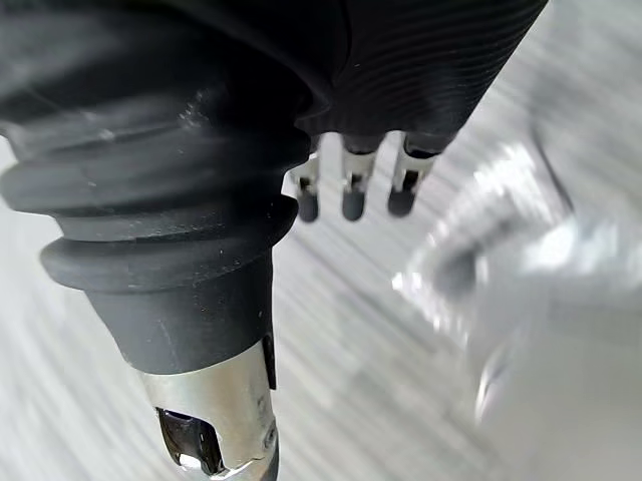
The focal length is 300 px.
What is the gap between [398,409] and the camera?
2.179ft

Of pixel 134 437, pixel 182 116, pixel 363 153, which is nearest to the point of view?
pixel 182 116

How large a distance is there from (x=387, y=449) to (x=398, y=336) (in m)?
0.280

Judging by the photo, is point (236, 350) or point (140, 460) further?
point (140, 460)

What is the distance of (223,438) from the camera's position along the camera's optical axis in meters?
0.074

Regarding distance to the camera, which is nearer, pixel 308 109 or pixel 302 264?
pixel 308 109

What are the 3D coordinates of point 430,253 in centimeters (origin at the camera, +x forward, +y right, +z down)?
(57.6, 22.2, -0.1)

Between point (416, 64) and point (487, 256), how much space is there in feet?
1.856

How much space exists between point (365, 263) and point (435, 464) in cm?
46.7

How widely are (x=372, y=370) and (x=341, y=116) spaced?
25.96 inches

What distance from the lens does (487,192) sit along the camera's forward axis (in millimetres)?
527

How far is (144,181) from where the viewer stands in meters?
0.052

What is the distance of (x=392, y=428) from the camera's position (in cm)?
67.8

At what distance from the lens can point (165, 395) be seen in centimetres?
7.1

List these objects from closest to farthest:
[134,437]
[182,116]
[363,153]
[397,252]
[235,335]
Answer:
[182,116], [235,335], [363,153], [397,252], [134,437]

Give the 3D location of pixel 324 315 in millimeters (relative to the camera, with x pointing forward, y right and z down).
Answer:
(678, 25, 137)

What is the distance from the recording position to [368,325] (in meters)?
0.649

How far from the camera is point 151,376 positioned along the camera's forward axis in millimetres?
71

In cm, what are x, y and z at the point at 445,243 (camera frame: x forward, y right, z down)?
(56.4, 24.6, -2.0)

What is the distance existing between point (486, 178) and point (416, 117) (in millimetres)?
523

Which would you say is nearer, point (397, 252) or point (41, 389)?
point (397, 252)

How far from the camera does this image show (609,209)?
477 mm

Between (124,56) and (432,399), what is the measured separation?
0.732 m
